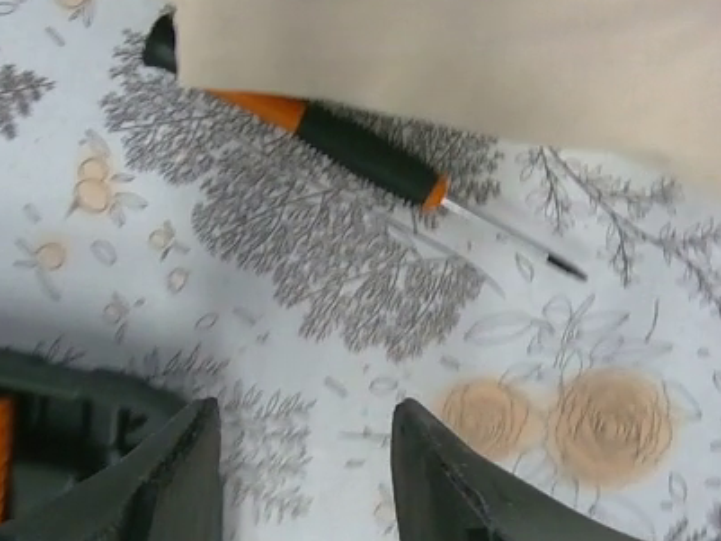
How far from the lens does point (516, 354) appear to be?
0.732ft

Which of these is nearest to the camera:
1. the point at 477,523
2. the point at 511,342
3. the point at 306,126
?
the point at 477,523

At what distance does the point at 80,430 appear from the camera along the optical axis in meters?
0.21

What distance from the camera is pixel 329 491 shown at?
0.745ft

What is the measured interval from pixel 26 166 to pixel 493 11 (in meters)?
0.14

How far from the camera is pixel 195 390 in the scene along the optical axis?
0.22 m

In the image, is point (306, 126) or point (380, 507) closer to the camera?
point (306, 126)

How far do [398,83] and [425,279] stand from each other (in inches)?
2.56

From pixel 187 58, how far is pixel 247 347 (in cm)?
8.8

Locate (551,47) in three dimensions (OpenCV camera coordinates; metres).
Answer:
(0.046, -0.054, 0.178)

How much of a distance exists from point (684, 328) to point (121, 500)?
0.19 m

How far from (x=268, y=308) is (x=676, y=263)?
125 mm

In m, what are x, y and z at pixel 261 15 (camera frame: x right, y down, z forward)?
(-0.024, -0.062, 0.175)

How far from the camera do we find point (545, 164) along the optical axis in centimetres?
21.7

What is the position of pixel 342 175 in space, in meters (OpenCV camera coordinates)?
(-0.006, -0.028, 0.215)

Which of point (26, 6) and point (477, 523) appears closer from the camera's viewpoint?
point (477, 523)

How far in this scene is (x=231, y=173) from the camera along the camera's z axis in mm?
214

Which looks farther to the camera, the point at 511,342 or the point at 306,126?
the point at 511,342

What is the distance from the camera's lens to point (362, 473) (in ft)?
0.74

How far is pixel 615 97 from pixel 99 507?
157 mm

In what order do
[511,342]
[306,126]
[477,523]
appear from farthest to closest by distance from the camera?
[511,342], [306,126], [477,523]

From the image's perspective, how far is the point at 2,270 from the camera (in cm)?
21.5

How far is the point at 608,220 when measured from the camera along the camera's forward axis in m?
0.22
